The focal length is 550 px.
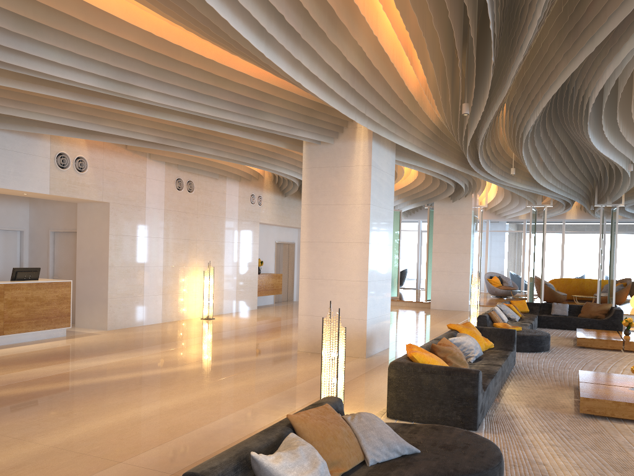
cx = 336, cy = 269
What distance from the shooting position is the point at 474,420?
518cm

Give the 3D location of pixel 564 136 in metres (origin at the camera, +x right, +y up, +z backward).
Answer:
(4.37, 2.55, -10.49)

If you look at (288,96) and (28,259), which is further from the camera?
(28,259)

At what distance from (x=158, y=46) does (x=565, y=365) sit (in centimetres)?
741

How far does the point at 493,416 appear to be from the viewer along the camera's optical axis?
18.9 ft

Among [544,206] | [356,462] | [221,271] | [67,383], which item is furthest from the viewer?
[544,206]

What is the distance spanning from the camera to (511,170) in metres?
11.8

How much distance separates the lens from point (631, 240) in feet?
74.3

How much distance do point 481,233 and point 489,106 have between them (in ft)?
38.3

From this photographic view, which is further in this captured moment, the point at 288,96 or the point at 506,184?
the point at 506,184

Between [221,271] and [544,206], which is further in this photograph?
[544,206]

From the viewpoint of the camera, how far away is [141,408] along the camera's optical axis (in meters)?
5.71

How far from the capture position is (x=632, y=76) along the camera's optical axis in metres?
9.09

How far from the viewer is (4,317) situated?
913 centimetres

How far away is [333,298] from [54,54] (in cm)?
524

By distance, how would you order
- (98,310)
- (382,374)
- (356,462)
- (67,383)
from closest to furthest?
(356,462) < (67,383) < (382,374) < (98,310)

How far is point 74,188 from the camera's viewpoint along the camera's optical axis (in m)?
10.3

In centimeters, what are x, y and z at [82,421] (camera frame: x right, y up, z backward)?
(-242, -144, -524)

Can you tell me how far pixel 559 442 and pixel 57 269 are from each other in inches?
432

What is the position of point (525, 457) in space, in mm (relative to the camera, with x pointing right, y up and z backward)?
(1573, -1560, -4561)

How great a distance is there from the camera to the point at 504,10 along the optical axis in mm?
4817

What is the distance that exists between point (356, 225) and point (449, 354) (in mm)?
3327

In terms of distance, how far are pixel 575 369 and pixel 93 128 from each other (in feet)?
27.5
